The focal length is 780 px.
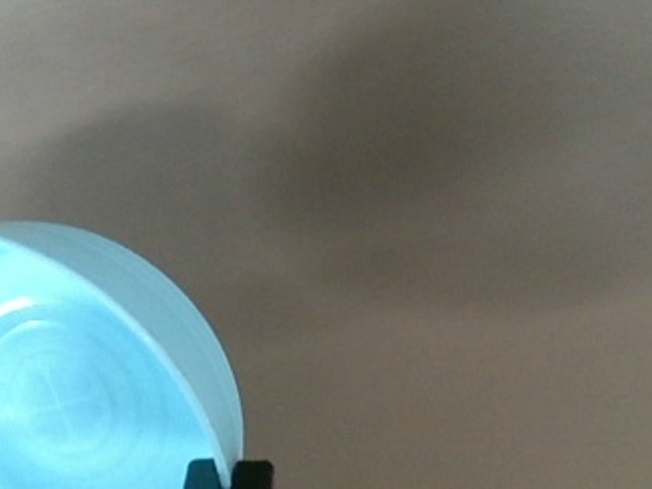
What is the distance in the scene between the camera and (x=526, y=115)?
25.4 centimetres

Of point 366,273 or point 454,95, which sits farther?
point 366,273

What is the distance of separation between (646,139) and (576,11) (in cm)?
4.8

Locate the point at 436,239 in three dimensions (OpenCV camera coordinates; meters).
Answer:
(0.039, -0.002, 0.281)

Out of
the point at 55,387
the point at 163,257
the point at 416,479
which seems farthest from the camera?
the point at 416,479

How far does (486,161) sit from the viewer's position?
0.866 ft

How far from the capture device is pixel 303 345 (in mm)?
315

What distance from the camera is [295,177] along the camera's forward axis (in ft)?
0.919

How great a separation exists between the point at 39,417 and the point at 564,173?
0.181 meters

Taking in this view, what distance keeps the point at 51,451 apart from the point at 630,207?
0.197 metres

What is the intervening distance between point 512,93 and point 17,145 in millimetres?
187

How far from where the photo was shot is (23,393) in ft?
0.691

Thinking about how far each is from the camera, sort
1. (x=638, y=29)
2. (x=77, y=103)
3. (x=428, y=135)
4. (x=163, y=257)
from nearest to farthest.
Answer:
1. (x=638, y=29)
2. (x=428, y=135)
3. (x=77, y=103)
4. (x=163, y=257)

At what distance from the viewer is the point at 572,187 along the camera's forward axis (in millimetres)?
263

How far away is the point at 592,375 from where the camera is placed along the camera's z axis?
295 millimetres

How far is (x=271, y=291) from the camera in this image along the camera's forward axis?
0.306 meters

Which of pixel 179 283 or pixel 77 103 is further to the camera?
pixel 179 283

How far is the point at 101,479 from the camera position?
0.704 feet

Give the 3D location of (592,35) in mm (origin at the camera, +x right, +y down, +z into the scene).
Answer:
(81, -64, 239)

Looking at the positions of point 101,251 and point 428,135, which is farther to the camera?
point 428,135

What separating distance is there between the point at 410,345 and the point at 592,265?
74 mm

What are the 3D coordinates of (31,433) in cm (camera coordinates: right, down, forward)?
(-8.2, 5.3, 21.3)

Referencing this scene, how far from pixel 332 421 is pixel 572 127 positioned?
6.16 inches
